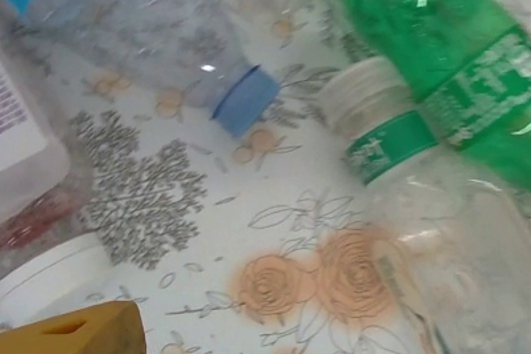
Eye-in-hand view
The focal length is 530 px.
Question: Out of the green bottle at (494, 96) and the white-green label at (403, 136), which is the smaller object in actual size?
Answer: The white-green label

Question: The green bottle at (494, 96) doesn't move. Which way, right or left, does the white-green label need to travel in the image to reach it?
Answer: Right

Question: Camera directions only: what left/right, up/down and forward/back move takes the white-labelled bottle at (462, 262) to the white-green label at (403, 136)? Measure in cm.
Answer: Left: 1.9 cm, up: 4.8 cm and forward: 2.4 cm

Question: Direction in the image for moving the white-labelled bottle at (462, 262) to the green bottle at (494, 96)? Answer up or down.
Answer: Up

